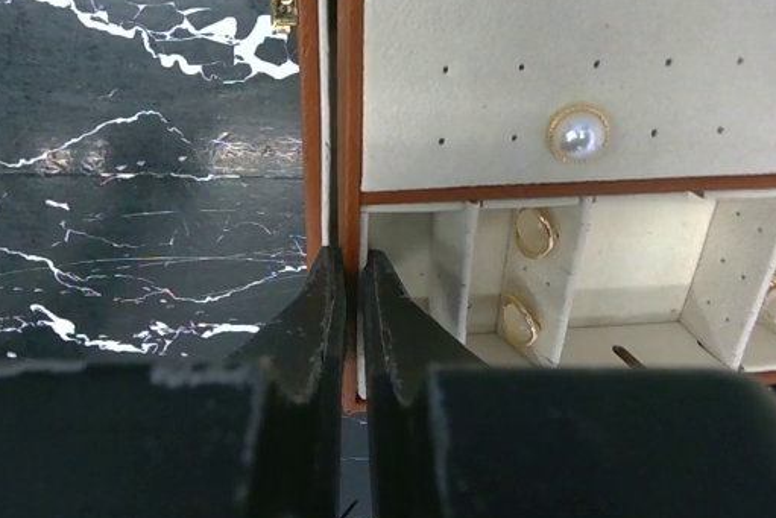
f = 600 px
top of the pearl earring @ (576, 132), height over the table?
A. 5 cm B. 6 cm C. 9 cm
C. 9 cm

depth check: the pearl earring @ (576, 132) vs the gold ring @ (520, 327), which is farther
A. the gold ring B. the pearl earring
A. the gold ring

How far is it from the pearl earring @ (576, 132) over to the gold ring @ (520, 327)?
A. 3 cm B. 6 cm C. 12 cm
B. 6 cm

